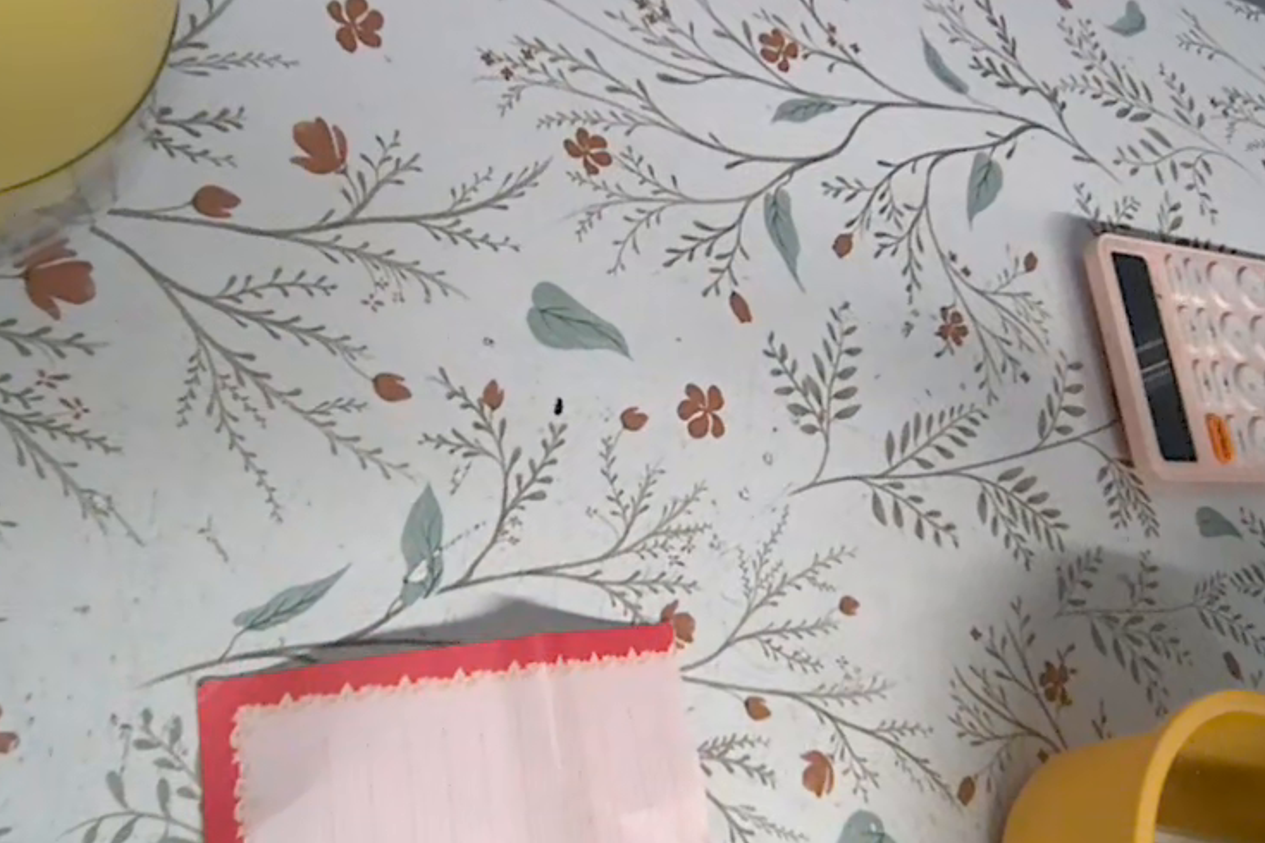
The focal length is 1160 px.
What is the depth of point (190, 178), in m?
0.288
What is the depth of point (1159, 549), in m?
0.401
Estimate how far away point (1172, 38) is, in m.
0.496
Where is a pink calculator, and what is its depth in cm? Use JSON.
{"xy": [1215, 322], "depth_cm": 42.8}
